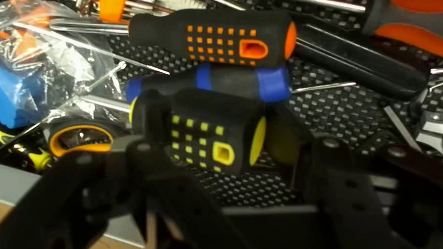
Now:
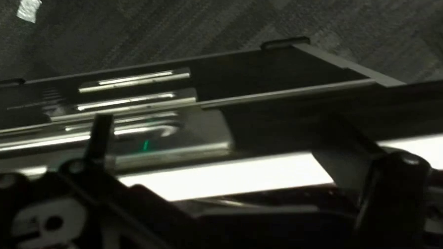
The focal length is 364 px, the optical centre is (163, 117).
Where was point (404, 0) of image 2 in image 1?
out of view
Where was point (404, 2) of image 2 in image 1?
out of view
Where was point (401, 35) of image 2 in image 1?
out of view
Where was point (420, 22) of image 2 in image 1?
out of view
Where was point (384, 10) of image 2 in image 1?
out of view
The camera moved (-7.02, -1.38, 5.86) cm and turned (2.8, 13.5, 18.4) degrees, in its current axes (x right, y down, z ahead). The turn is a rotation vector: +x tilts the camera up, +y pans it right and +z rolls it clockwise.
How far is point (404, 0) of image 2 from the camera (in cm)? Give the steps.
In image 1: out of view, so can't triangulate
Depth ~ 90.1 cm
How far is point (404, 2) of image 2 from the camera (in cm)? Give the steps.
In image 1: out of view, so can't triangulate
Depth ~ 90.3 cm
